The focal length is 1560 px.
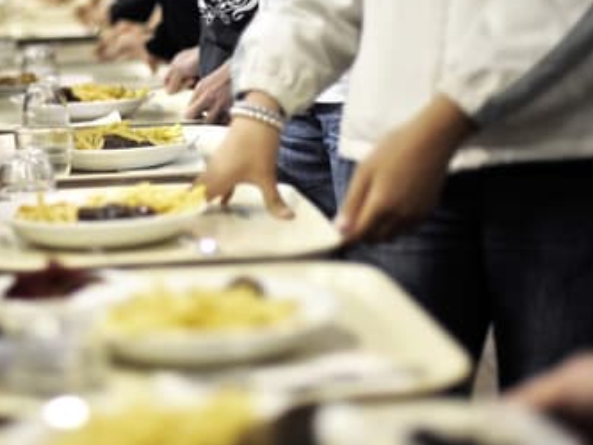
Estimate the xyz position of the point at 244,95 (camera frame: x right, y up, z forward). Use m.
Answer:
(-0.08, 0.19, 2.29)

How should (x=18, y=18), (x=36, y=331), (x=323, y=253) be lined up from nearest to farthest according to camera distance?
(x=36, y=331) < (x=323, y=253) < (x=18, y=18)

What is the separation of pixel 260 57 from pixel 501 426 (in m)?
1.15

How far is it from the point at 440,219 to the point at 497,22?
1.01 feet

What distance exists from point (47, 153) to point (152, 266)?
2.46 ft

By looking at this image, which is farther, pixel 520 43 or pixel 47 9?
pixel 47 9

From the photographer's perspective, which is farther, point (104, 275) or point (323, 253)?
point (323, 253)

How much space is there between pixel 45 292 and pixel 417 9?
0.71m

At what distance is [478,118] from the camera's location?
195 cm

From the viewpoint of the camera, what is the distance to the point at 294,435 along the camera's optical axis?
1.20 metres

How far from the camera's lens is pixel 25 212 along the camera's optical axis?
82.3 inches

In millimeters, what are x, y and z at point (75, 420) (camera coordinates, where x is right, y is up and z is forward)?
(-178, -160, 1250)

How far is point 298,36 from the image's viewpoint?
2272mm

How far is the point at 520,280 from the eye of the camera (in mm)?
2073

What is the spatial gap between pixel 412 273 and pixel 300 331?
2.28ft

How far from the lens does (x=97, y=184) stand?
8.45 ft

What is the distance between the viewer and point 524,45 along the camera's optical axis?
1932 mm

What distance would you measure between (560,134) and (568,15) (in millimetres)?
160

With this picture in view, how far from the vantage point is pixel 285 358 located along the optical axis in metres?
1.51

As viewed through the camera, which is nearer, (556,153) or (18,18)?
(556,153)

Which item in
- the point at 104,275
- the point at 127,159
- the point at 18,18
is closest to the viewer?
the point at 104,275

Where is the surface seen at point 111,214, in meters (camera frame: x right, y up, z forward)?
(-0.25, 0.01, 2.07)

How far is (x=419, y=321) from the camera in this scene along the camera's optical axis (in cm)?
164
